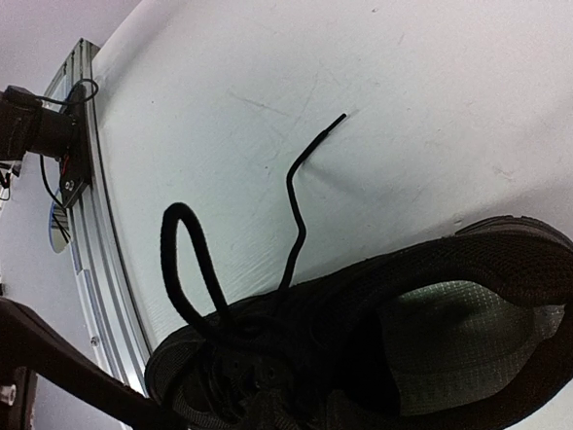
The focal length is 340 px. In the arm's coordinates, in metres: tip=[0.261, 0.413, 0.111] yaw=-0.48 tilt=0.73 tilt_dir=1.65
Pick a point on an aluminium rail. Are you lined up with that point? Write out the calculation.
Aluminium rail: at (89, 224)
Going straight down, the gripper lands at: (326, 388)
Offset right in the picture ≈ -0.329 m
Offset up in the picture ≈ 0.099 m
Picture right, in the arm's axes = (cos(yaw), sin(yaw)) = (cos(-0.48), sin(-0.48)) = (0.887, -0.462)
Picture up, in the arm's axes = (-sin(yaw), cos(yaw)) = (0.462, 0.887)
Move = offset right · picture right + offset up · picture up = -0.329 · (0.887, -0.462) + 0.099 · (0.462, 0.887) = (-0.246, 0.240) m
New position = tip + move = (0.261, 0.413) + (-0.246, 0.240) = (0.015, 0.653) m
Distance to move = √((-0.246)² + 0.240²) = 0.344 m
Lined up (within 0.02 m)? 0.344 ≥ 0.02, so no
